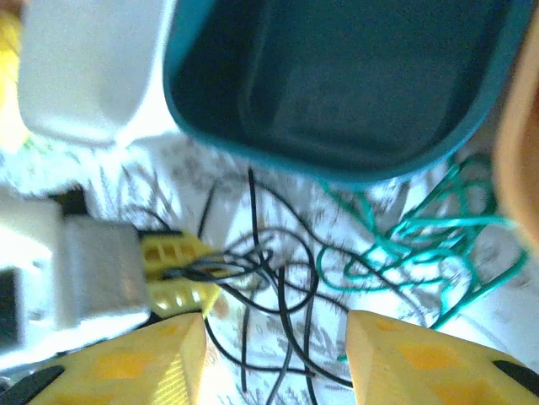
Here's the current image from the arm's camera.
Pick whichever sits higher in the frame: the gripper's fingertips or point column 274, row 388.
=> the gripper's fingertips
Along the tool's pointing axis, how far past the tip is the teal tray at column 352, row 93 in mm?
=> 136
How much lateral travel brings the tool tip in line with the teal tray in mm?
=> 48 to the right
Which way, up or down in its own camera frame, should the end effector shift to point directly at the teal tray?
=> up
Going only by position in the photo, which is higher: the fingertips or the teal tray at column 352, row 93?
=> the teal tray at column 352, row 93
